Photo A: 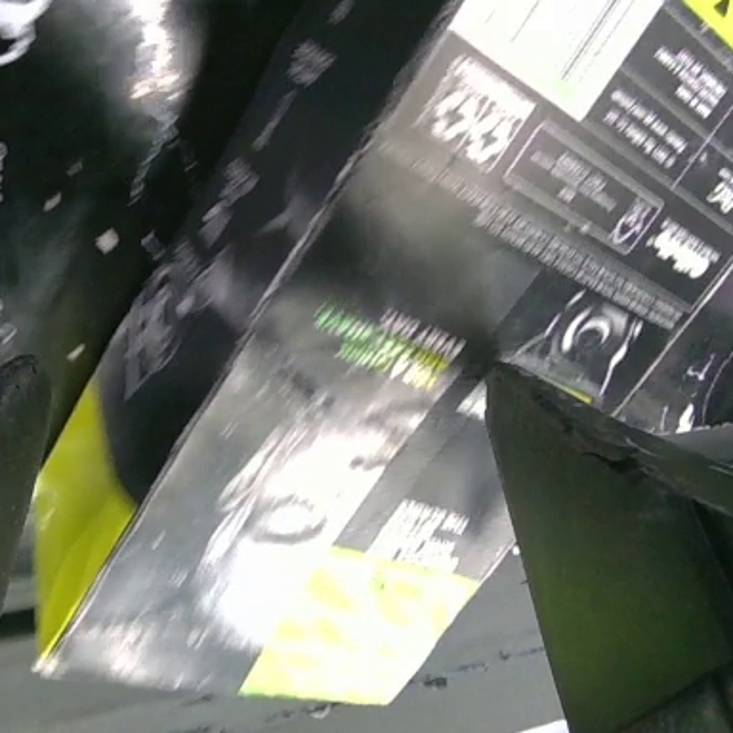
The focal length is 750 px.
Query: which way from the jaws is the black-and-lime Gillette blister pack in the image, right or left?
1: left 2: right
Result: 2
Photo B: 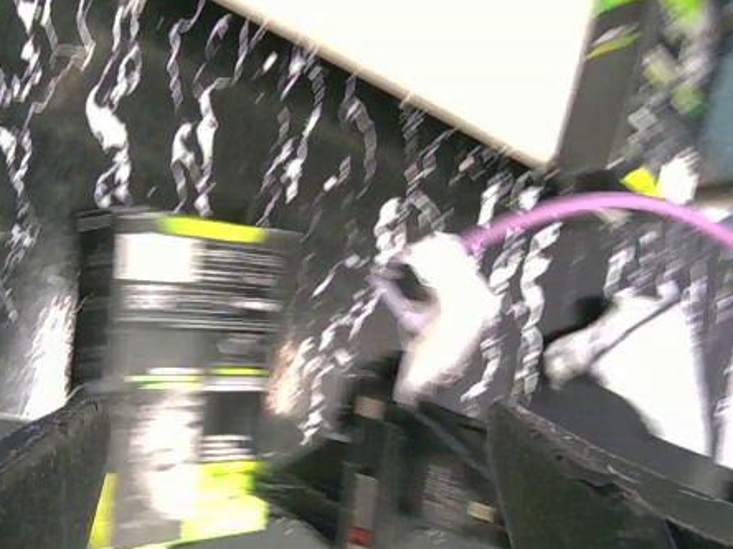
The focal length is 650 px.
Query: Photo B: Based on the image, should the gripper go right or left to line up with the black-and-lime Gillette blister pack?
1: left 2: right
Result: 1
